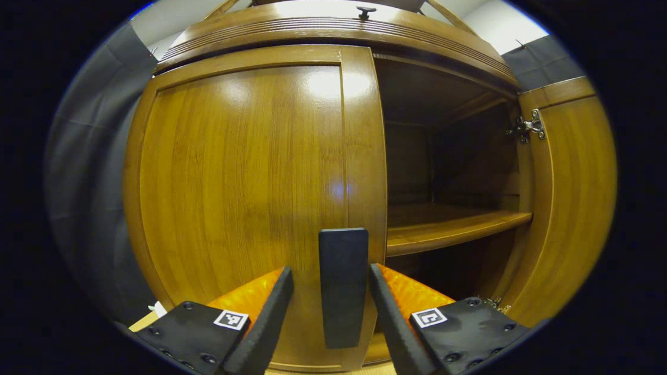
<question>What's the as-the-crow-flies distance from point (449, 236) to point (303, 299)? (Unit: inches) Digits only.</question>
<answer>6.8</answer>
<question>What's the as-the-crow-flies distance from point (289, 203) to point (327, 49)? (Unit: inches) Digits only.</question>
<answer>7.3</answer>
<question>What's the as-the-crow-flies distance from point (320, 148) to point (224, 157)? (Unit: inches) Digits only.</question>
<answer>3.5</answer>
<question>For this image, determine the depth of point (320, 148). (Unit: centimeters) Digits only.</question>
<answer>16.1</answer>
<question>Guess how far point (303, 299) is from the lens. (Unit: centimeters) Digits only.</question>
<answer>16.0</answer>
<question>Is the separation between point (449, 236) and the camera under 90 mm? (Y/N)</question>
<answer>N.</answer>
